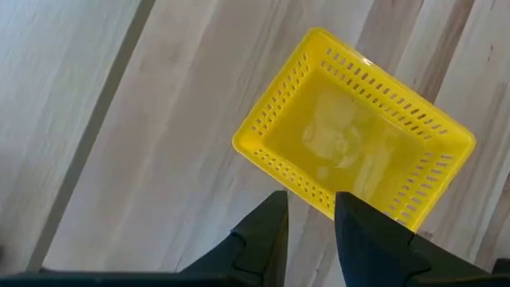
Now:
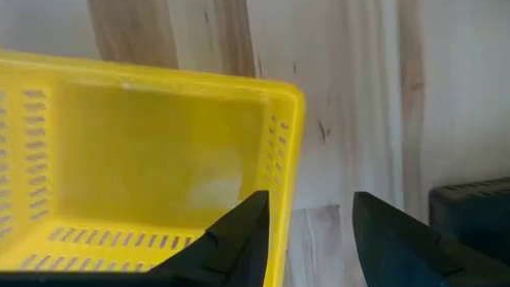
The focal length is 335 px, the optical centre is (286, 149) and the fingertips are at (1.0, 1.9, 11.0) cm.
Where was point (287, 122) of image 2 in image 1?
[454, 156]
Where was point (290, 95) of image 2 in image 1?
[469, 139]
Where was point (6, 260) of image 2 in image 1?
[248, 145]
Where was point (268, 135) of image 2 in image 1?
[418, 162]
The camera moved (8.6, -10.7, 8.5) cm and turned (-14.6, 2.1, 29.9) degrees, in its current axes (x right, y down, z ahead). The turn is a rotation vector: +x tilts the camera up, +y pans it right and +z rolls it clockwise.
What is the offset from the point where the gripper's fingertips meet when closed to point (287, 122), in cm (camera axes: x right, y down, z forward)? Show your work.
Same point in image 1: (454, 156)
Lens distortion: small
With the camera's turn undone = (454, 156) rotated by (14.6, -2.1, -29.9) degrees = (407, -13)
Disparity in y = -13 - 122 = -135 px
Pixels from centre = -13 - 149 = -162 px
Depth = (focal length * move down - pixels from centre * move ahead) / disparity = (335 * (-10.7) - (-162) * 8.5) / (-135) = (-3584.5 - (-1377)) / (-135) = -2207.5 / (-135) = 16.4 cm
Right of the camera = (x - centre x) * depth / focal length = (287 - 286) * 16.4 / 335 = 0.0 cm
Down from the camera = (y - centre y) * depth / focal length = (122 - 149) * 16.4 / 335 = -1.3 cm
Offset = (right, down, depth) - fingertips = (0.0, -1.3, 16.4) - (1.0, 1.9, 11.0) = (-1.0, -3.2, 5.4) cm
Between the fingers? no
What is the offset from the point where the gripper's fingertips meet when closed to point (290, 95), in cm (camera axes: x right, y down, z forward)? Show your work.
Same point in image 1: (469, 139)
Lens distortion: small
With the camera's turn undone = (469, 139) rotated by (14.6, -2.1, -29.9) degrees = (414, -38)
Disparity in y = -38 - 95 = -133 px
Pixels from centre = -38 - 149 = -187 px
Depth = (focal length * move down - pixels from centre * move ahead) / disparity = (335 * (-10.7) - (-187) * 8.5) / (-133) = (-3584.5 - (-1589.5)) / (-133) = -1995 / (-133) = 15.0 cm
Right of the camera = (x - centre x) * depth / focal length = (290 - 286) * 15.0 / 335 = 0.2 cm
Down from the camera = (y - centre y) * depth / focal length = (95 - 149) * 15.0 / 335 = -2.4 cm
Offset = (right, down, depth) - fingertips = (0.2, -2.4, 15.0) - (1.0, 1.9, 11.0) = (-0.8, -4.3, 4.0) cm
Between the fingers? no
